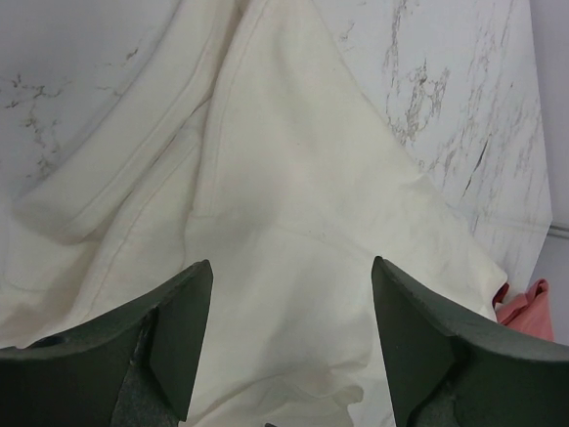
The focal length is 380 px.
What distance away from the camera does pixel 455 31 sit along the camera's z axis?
14.65 inches

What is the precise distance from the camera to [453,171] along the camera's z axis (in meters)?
0.43

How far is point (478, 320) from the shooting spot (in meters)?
0.09

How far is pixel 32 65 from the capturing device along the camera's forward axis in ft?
0.49

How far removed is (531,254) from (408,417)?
853mm

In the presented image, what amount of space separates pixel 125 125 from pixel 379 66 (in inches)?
8.15

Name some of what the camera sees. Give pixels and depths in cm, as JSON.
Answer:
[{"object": "brick-red shirt", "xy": [528, 307], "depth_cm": 58.9}]

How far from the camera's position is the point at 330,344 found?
1.000 feet

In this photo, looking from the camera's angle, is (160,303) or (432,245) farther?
(432,245)

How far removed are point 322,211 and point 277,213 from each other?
0.147ft

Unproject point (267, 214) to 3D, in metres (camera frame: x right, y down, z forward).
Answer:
(-0.010, 0.001, 0.236)

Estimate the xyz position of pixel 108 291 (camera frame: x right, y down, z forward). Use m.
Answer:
(-0.078, 0.035, 0.170)

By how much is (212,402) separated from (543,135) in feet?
2.36

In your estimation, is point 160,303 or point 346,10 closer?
point 160,303

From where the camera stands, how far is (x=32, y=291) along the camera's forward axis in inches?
6.35

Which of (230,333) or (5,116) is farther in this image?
(230,333)

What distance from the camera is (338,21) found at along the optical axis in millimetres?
258

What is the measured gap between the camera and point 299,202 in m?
0.26
